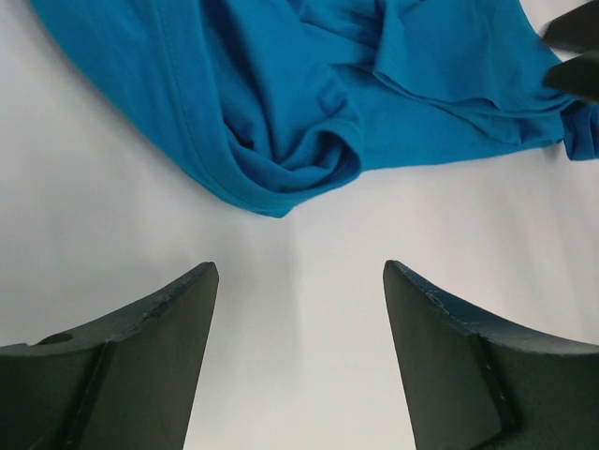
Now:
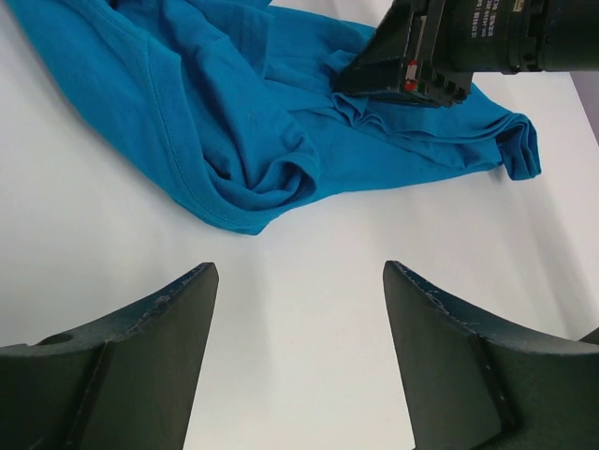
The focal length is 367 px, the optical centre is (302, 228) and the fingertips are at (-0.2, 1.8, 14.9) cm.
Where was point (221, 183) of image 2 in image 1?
[242, 153]
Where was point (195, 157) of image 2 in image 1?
[211, 119]
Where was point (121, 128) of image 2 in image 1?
[118, 75]
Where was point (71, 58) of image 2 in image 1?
out of view
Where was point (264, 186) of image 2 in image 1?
[295, 160]
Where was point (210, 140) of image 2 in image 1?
[230, 96]
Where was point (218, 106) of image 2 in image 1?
[242, 52]
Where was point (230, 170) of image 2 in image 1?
[254, 137]
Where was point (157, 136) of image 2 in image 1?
[164, 88]
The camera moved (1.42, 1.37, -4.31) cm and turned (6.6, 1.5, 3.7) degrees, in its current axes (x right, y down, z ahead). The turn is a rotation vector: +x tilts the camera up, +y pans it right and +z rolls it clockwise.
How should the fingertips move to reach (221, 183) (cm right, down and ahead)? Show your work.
In image 1: (242, 153)
Lens distortion: small
Without the rotation = (242, 153) rotated by (-6.6, -1.5, -3.7) degrees = (230, 200)
Disparity in y = 200 - 183 = 17 px
Pixels from centre = 200 - 228 = -28 px
Depth = (focal length × move down - pixels from centre × move ahead) / disparity = (367 × 1.37 - (-28) × (-4.31)) / 17 = (502.79 - 120.68) / 17 = 382.11 / 17 = 22.5 cm
Right of the camera = (x - centre x) × depth / focal length = (221 - 302) × 22.5 / 367 = -5.0 cm
Down from the camera = (y - centre y) × depth / focal length = (183 - 228) × 22.5 / 367 = -2.8 cm
Offset = (right, down, depth) - fingertips = (-5.0, -2.8, 22.5) - (-0.2, 1.8, 14.9) = (-4.8, -4.6, 7.6) cm
If I closed now, would that point be between the fingertips? no
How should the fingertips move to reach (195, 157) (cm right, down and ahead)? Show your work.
In image 1: (211, 119)
Lens distortion: small
Without the rotation = (211, 119) rotated by (-6.6, -1.5, -3.7) degrees = (198, 169)
Disparity in y = 169 - 157 = 12 px
Pixels from centre = 169 - 228 = -59 px
Depth = (focal length × move down - pixels from centre × move ahead) / disparity = (367 × 1.37 - (-59) × (-4.31)) / 12 = (502.79 - 254.29) / 12 = 248.5 / 12 = 20.7 cm
Right of the camera = (x - centre x) × depth / focal length = (195 - 302) × 20.7 / 367 = -6.0 cm
Down from the camera = (y - centre y) × depth / focal length = (157 - 228) × 20.7 / 367 = -4.0 cm
Offset = (right, down, depth) - fingertips = (-6.0, -4.0, 20.7) - (-0.2, 1.8, 14.9) = (-5.8, -5.8, 5.8) cm
If I closed now, would that point be between the fingertips? no
